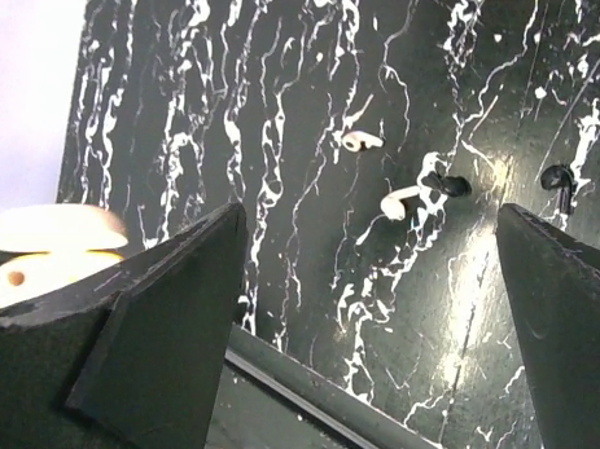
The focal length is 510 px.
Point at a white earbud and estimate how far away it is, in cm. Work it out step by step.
Location: (392, 206)
Edges: (387, 217), (406, 188)
Span in the image = √((406 - 387)² + (217 - 188)²) = 35 px
Physical span ≈ 2.6 cm
Distance from the camera = focal length · physical span / span in the image = 510 · 2.6 / 35 = 37.9 cm
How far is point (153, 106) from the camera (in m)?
0.558
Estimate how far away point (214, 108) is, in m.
0.501
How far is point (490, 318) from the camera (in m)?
0.338
